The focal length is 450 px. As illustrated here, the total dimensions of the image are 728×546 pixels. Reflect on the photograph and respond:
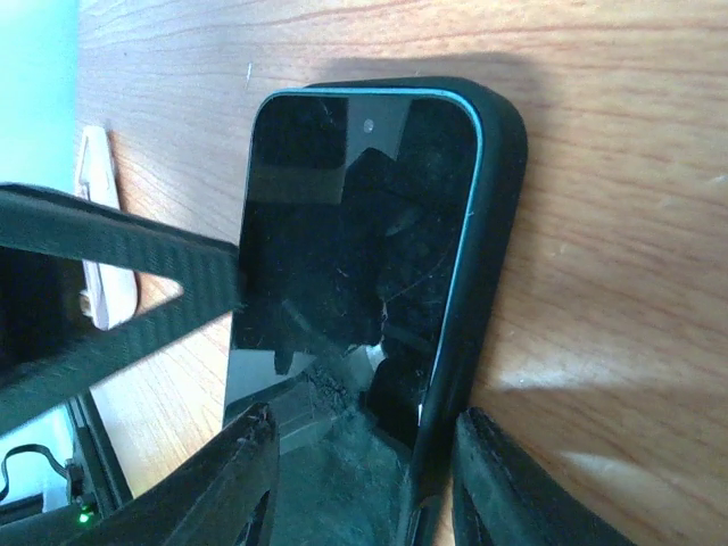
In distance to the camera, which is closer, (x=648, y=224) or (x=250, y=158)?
(x=648, y=224)

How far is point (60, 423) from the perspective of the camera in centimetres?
48.2

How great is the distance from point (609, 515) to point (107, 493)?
0.362 m

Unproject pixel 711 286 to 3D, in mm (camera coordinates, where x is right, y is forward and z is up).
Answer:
(51, 65, -2)

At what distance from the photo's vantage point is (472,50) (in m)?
0.094

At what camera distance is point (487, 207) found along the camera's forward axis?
79mm

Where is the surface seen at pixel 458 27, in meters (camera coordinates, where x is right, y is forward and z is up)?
(0.021, 0.097, 0.053)

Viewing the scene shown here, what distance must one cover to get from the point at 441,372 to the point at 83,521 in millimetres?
350

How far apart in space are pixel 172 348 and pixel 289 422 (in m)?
0.140

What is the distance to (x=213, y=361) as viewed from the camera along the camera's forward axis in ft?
0.641

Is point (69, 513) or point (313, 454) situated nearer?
point (313, 454)

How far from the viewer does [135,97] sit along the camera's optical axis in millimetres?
269

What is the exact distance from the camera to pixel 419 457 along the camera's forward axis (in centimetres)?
9.1

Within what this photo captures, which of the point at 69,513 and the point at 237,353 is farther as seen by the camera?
the point at 69,513

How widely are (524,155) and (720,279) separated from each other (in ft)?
0.120

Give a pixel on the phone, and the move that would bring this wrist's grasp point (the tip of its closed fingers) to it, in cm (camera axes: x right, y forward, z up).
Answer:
[353,226], offset (-0.4, 0.5, 4.3)

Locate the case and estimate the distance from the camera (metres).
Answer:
(501, 171), 0.079 metres

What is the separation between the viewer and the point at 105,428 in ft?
1.167

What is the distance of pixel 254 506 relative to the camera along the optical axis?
0.080 m
